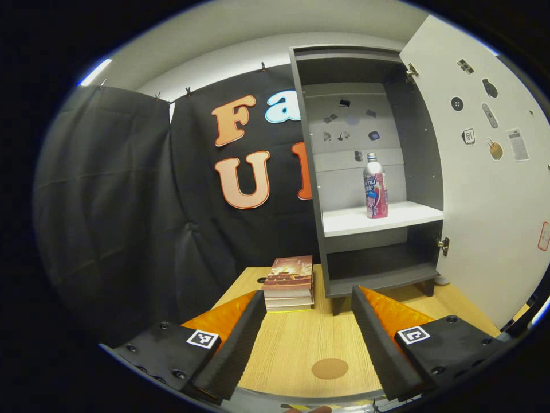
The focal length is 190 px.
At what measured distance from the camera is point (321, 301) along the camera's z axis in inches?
22.53

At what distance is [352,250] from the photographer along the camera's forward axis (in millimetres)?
662

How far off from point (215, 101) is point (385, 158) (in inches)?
40.74

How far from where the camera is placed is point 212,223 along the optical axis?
3.512 ft

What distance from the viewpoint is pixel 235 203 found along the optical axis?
0.996 meters

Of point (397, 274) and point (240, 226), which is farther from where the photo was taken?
point (240, 226)

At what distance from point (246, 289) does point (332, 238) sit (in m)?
0.472

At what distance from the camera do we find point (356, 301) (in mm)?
116

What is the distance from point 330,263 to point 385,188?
0.357m

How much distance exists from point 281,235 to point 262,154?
0.488m

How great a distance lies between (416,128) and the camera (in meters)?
0.412

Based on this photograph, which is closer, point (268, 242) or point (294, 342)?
point (294, 342)

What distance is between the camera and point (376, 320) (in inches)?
3.01

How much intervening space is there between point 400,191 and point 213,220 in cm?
100.2

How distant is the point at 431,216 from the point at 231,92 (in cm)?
121.9

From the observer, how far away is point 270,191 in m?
0.919

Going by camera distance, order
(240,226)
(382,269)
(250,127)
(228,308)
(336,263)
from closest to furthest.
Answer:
1. (228,308)
2. (382,269)
3. (336,263)
4. (250,127)
5. (240,226)

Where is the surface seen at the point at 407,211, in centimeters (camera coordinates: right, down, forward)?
(38.5, 1.7, 43.4)

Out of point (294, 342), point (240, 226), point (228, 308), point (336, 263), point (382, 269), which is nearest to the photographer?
point (228, 308)

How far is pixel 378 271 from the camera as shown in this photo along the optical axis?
47.0 cm

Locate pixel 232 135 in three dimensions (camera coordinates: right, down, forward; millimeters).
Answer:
(-250, -442, 935)

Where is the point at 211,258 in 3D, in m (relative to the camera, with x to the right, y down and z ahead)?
(-0.407, 0.362, 1.064)
